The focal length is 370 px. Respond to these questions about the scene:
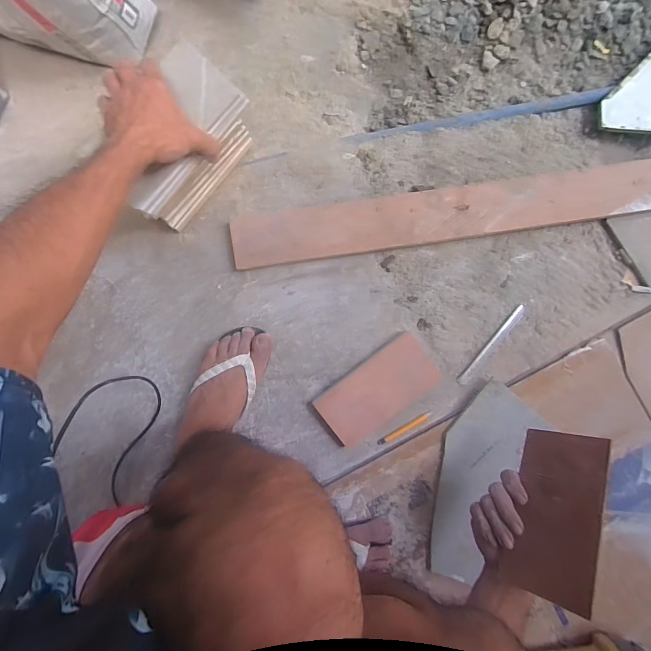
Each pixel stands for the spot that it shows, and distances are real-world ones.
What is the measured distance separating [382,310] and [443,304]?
0.356 ft

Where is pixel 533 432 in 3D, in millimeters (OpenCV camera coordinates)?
(301, 155, 533)

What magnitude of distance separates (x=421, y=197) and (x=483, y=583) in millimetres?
572

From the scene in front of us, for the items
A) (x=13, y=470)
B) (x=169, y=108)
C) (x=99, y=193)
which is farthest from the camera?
(x=169, y=108)

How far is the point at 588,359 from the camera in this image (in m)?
0.632

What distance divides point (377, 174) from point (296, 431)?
474mm

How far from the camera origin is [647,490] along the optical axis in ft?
2.067

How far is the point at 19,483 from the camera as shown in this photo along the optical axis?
196 mm

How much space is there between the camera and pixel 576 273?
0.656 metres

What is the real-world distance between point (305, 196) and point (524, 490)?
56.2 centimetres

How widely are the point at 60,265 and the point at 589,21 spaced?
0.952 metres

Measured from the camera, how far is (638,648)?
580 mm

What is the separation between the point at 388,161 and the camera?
0.655m

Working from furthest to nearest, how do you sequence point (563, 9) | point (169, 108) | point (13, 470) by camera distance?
point (563, 9) → point (169, 108) → point (13, 470)

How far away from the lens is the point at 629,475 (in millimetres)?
636

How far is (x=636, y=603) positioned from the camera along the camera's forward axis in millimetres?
615

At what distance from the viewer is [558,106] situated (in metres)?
0.656

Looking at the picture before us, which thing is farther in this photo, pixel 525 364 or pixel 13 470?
pixel 525 364

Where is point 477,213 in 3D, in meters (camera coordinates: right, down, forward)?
(0.254, -0.187, 0.617)

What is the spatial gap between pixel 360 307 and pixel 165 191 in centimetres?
34.3

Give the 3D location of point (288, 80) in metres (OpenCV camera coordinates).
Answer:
(-0.066, -0.439, 0.661)

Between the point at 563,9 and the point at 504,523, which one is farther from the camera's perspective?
the point at 563,9

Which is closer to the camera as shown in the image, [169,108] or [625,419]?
[169,108]
